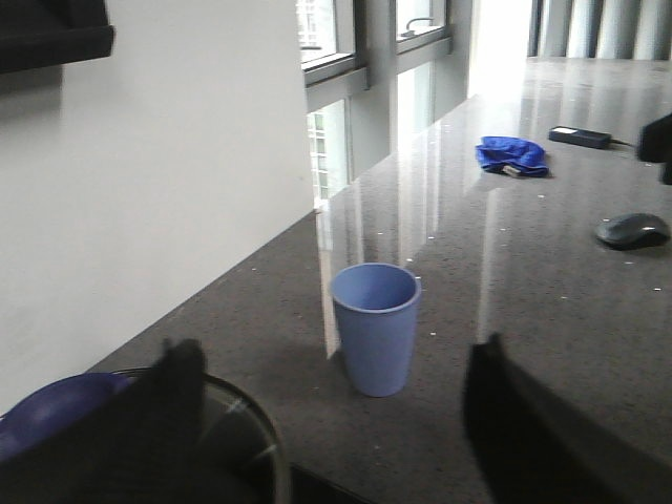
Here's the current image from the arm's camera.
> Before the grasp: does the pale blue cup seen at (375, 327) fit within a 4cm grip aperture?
no
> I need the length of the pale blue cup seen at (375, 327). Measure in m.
0.124m
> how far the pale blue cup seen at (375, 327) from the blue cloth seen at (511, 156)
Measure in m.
0.696m
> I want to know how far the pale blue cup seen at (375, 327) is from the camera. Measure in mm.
431mm
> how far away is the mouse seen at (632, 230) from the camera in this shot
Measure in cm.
71.1cm
